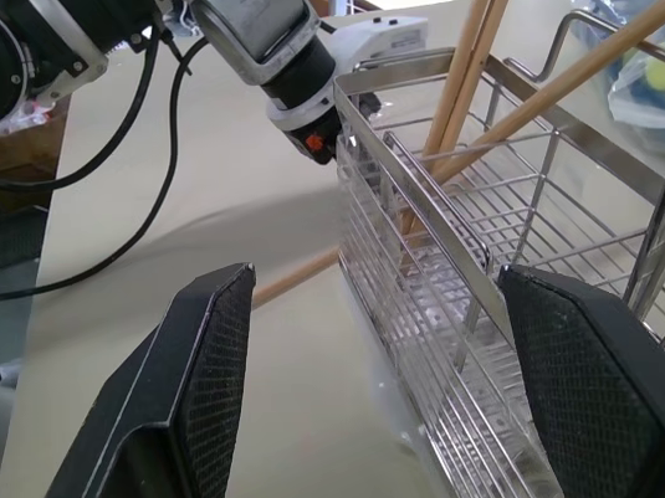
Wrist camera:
Guess how far the spot at pixel (383,31) is from the lens. In inches, please. Digits only.
Answer:
12
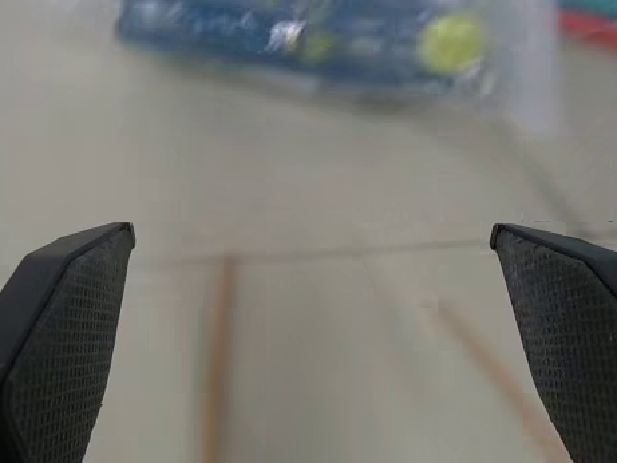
Guess how far the spot at pixel (238,43) is from the lens. In inches, please. Digits only.
Answer:
14
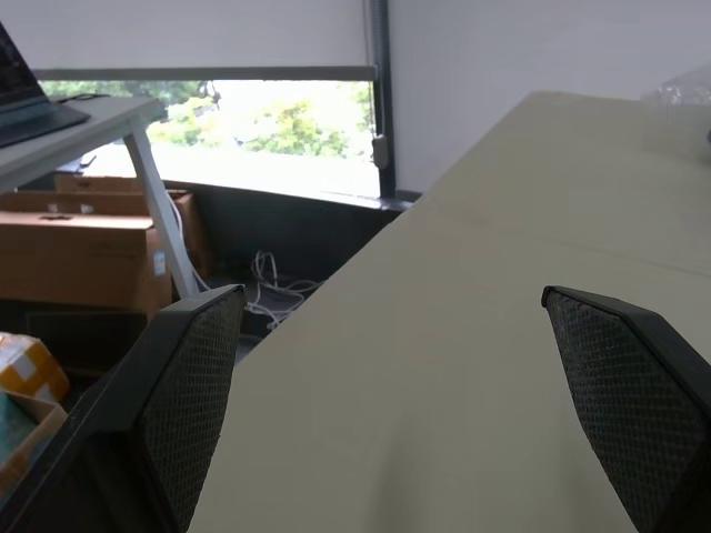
Guess how far the spot at pixel (461,21) is from the lens. In inches, please. Digits only.
Answer:
33
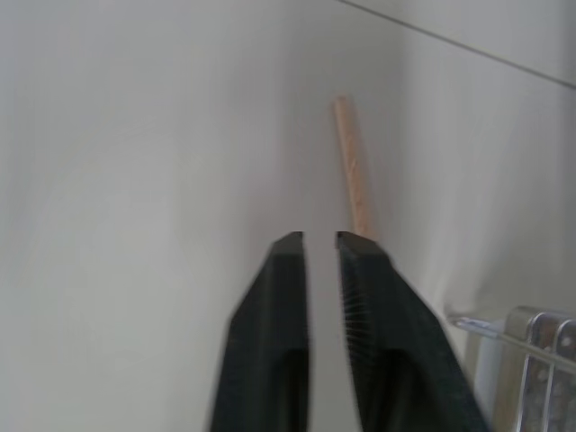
Guess how far the spot at pixel (162,158) is from the lens. In inches, please. Digits only.
Answer:
5
